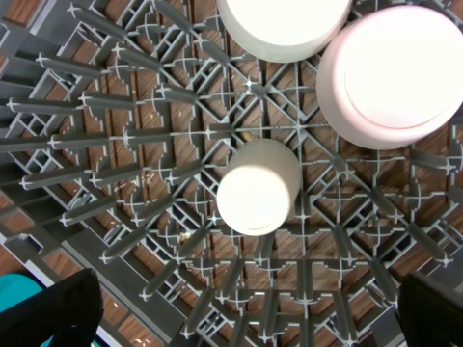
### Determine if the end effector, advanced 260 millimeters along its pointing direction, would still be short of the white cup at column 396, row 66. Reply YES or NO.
NO

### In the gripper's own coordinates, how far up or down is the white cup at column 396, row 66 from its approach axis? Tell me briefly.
It's 48 millimeters up.

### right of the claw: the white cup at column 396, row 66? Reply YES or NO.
YES

